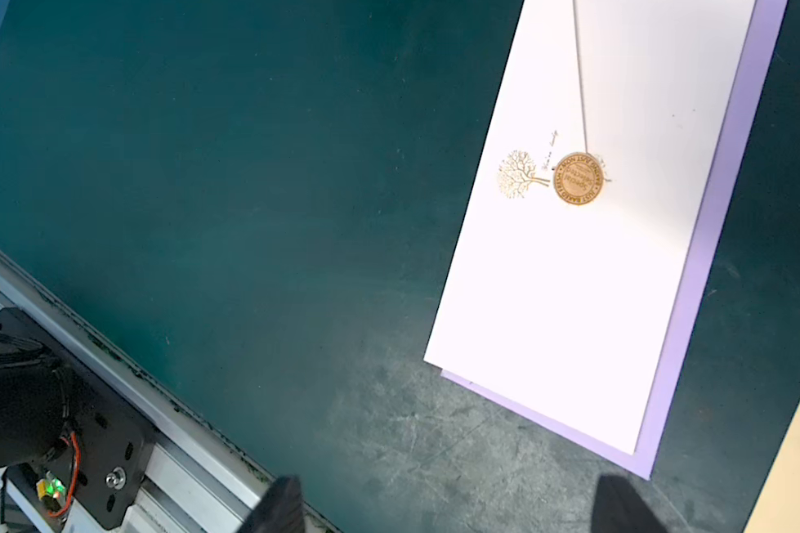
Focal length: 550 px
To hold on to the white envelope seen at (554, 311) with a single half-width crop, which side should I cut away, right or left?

Left.

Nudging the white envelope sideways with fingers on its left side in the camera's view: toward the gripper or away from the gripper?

Away from the gripper.

